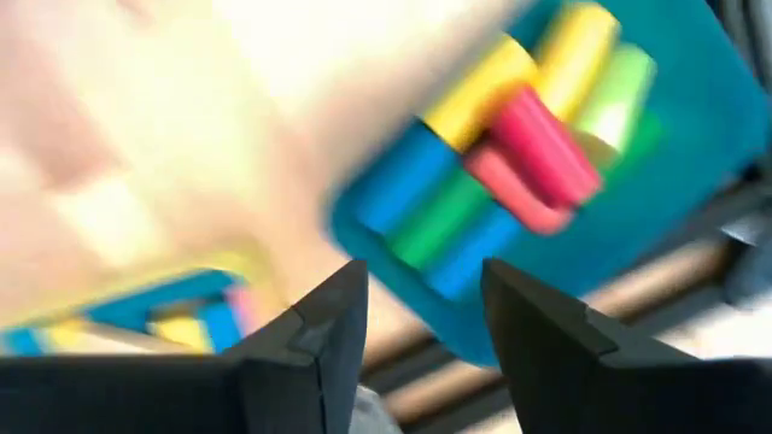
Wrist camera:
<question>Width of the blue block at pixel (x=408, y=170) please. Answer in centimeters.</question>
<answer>3.4</answer>
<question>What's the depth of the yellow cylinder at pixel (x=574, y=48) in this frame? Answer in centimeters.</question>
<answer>19.9</answer>
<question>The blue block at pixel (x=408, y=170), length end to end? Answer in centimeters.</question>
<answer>6.1</answer>
